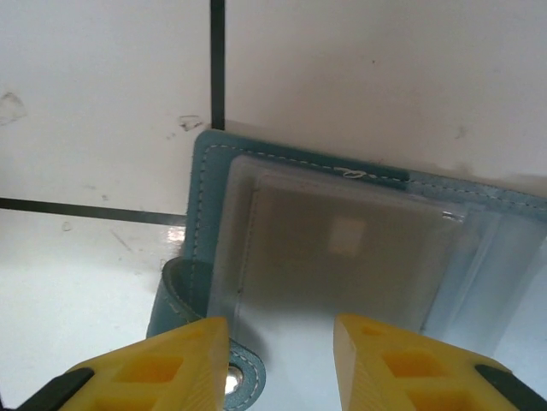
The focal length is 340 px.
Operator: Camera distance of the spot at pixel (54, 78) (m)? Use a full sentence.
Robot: The range from the camera to the spot at pixel (54, 78) is 0.094 m.
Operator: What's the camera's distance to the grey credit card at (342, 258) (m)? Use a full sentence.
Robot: In this image, the depth of the grey credit card at (342, 258) is roughly 0.094 m.
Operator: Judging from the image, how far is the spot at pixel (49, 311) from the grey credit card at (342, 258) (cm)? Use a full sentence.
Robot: The 3D distance between the spot at pixel (49, 311) and the grey credit card at (342, 258) comes to 11.0 cm.
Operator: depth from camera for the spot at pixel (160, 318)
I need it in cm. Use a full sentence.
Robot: From the lens, the spot at pixel (160, 318) is about 9.9 cm away.
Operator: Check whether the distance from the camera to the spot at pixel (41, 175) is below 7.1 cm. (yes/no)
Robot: No
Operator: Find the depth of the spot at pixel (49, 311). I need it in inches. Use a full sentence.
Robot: Relative to the camera, the spot at pixel (49, 311) sits at a depth of 4.9 in.
